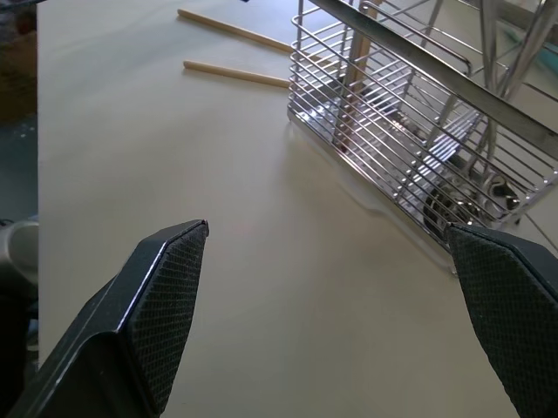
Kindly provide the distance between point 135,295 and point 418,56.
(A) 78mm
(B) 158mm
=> (B) 158mm
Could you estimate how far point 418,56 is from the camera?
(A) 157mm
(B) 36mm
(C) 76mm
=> (A) 157mm
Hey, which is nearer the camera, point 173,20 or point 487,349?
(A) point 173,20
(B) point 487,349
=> (B) point 487,349
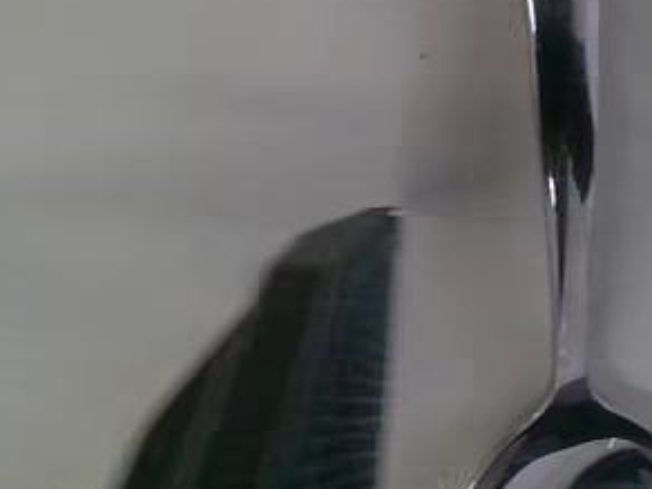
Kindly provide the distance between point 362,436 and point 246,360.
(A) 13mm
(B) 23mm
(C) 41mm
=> (B) 23mm
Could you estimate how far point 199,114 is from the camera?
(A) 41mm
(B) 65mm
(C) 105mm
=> (C) 105mm
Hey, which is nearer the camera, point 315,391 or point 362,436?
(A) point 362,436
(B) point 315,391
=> (B) point 315,391
